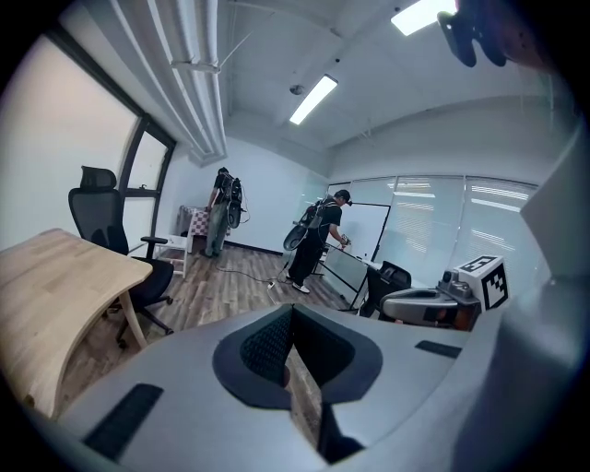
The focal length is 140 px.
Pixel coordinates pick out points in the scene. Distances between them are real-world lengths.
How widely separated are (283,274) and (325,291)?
0.872 m

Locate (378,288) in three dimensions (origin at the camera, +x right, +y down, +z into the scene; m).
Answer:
(0.771, 0.453, 1.077)

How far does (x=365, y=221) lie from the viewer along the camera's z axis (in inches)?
79.48

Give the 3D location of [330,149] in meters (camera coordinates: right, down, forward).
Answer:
(1.120, -2.508, 3.535)

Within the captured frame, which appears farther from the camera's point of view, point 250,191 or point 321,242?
point 250,191

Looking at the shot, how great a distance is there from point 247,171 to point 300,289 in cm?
271.9

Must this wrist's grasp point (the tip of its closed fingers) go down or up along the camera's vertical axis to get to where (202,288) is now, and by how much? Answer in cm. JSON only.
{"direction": "down", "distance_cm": 56.4}

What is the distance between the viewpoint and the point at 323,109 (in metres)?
2.146

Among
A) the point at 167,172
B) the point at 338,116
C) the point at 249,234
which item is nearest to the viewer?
the point at 167,172

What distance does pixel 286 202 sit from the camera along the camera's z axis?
342.5 cm

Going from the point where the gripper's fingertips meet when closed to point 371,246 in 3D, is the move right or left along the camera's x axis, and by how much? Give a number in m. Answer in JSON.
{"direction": "right", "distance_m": 1.121}

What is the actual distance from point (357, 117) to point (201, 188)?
3527mm

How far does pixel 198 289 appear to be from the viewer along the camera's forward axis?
1416mm

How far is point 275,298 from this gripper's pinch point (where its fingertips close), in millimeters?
1883

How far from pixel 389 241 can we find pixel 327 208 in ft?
3.675

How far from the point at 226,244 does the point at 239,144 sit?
7.821 feet

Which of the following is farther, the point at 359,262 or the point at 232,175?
the point at 232,175

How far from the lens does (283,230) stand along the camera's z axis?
357.4 centimetres

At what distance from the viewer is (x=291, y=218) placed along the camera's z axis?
3.571 metres

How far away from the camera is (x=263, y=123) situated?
9.138 feet

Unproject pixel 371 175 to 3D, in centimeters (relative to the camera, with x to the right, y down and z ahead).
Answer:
(160.0, -122.4, 241.1)

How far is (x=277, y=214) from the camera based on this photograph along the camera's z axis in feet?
11.205

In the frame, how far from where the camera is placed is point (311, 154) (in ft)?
11.087

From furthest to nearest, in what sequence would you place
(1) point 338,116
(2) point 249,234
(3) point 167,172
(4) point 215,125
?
1. (2) point 249,234
2. (1) point 338,116
3. (3) point 167,172
4. (4) point 215,125

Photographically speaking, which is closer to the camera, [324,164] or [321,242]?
[321,242]

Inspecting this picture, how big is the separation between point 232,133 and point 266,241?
9.052 feet

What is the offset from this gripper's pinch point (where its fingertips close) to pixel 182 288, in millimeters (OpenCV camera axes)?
(-1257, 532, 1190)
